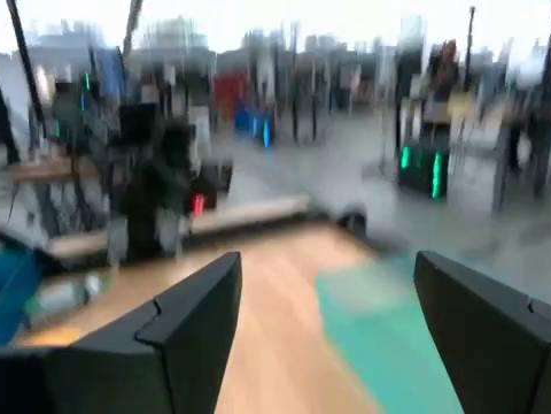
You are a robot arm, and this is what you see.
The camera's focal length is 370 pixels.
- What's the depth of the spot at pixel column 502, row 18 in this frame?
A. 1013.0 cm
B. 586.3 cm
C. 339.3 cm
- C.
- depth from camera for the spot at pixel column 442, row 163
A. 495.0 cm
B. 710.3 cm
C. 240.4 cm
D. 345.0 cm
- D.
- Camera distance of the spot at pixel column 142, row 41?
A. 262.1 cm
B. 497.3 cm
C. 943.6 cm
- B.
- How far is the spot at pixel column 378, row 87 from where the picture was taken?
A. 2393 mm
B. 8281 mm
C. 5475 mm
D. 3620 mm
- C.
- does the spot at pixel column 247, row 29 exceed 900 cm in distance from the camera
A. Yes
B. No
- B.
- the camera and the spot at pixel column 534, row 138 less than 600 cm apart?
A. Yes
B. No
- A.
